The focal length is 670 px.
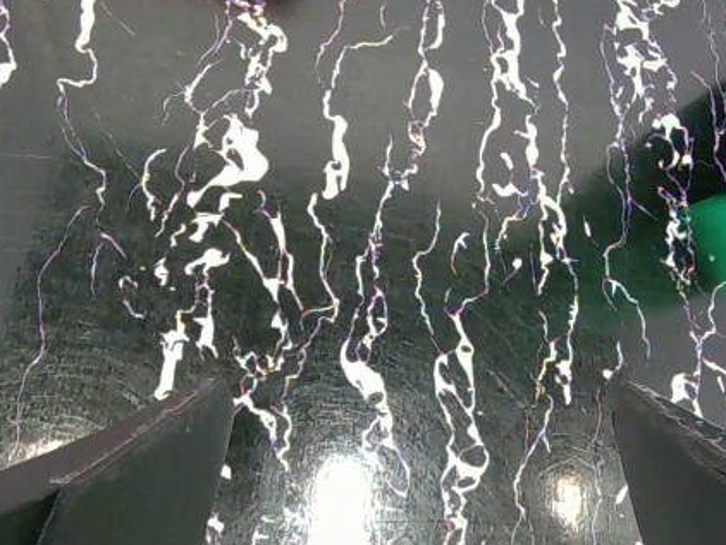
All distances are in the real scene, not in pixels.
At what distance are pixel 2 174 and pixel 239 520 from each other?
206 mm

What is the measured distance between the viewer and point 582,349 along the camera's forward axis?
1.332ft

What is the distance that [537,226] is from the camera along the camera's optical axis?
0.420 metres

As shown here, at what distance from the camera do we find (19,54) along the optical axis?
36.7cm

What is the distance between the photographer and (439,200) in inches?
16.03

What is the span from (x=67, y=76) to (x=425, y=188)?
0.659 feet

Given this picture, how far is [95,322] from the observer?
34.1cm

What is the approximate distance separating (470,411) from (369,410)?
6.0cm

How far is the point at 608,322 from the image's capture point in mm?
415

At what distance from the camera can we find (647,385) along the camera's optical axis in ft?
1.348

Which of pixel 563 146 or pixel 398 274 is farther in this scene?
pixel 563 146

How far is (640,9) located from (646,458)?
459mm

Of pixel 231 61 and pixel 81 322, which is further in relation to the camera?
pixel 231 61

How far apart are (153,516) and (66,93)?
1.030 ft

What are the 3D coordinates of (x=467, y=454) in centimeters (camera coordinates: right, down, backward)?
(5.9, 10.3, -37.1)

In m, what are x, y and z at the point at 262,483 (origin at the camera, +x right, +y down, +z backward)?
(-0.051, 0.108, -0.341)

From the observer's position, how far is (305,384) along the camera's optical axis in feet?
1.178

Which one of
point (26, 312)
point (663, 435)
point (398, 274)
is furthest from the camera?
point (398, 274)

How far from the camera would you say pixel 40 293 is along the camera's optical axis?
33.9 centimetres

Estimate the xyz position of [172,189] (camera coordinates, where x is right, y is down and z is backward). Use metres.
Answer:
(-0.099, -0.043, -0.368)

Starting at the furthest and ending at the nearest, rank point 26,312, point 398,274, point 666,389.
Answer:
point 666,389 > point 398,274 > point 26,312

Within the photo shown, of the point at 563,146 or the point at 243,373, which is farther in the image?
the point at 563,146

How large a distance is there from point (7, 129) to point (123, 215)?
0.224ft
